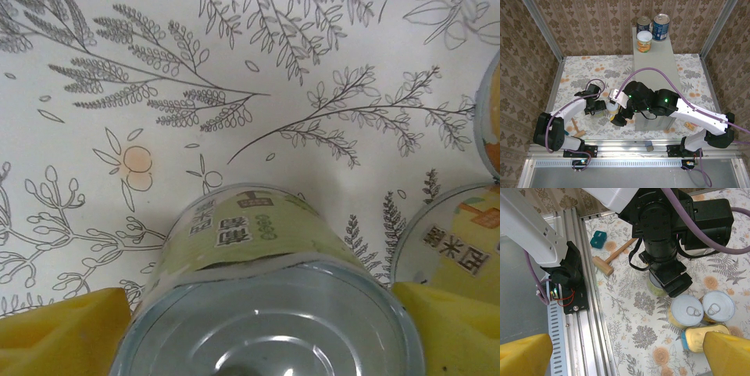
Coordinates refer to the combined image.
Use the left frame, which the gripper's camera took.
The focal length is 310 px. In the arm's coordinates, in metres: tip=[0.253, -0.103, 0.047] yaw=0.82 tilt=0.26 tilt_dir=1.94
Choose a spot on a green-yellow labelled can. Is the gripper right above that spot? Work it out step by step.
Green-yellow labelled can: at (258, 235)
Where the gripper would land: (258, 299)
Error right in the picture ≈ -0.002 m
Error up in the picture ≈ 0.027 m
Picture right, in the arm's axes = (cos(yaw), sin(yaw)) = (cos(0.82), sin(0.82)) = (0.682, 0.731)
Picture up, in the arm's axes = (-sin(yaw), cos(yaw)) = (-0.731, 0.682)
Move = error right * picture right + error up * picture up = -0.002 * (0.682, 0.731) + 0.027 * (-0.731, 0.682) = (-0.021, 0.017) m
New position = tip + move = (0.253, -0.103) + (-0.021, 0.017) = (0.232, -0.086) m
Length of the move = sqrt((-0.021)^2 + 0.017^2) = 0.027 m
Lined up (within 0.02 m)? 0.027 >= 0.02, so no
